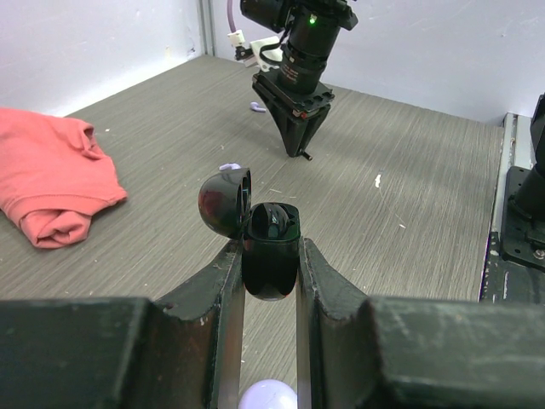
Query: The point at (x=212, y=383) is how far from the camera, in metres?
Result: 0.069 metres
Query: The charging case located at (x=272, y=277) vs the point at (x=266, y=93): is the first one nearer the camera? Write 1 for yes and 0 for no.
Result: 1
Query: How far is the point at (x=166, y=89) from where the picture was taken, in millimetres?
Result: 699 millimetres
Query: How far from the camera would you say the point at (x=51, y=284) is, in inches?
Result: 13.4 inches
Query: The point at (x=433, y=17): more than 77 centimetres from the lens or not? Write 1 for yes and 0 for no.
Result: 0
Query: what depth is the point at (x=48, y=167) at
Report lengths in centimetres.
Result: 41.3 centimetres
